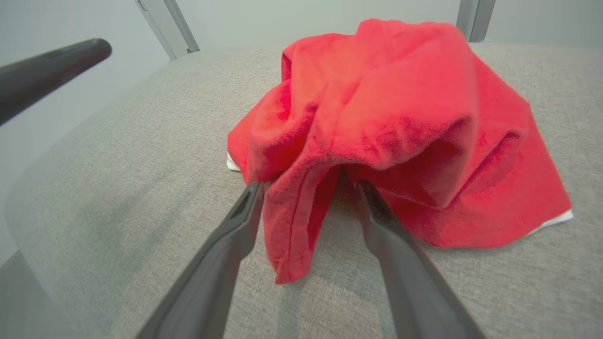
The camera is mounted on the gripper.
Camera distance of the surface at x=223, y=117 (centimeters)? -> Approximately 29.5 cm
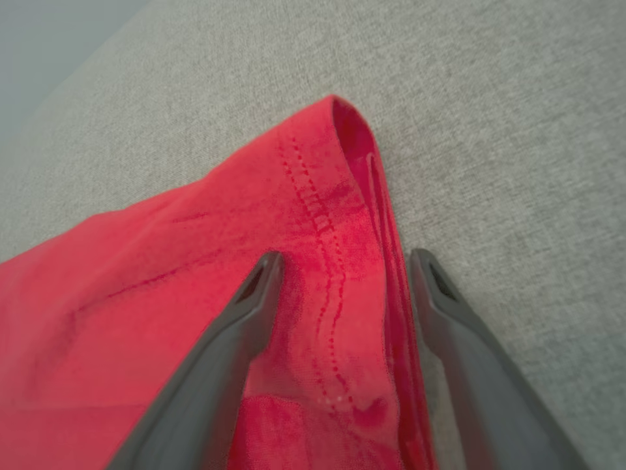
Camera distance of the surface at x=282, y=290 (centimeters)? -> Approximately 10.9 cm
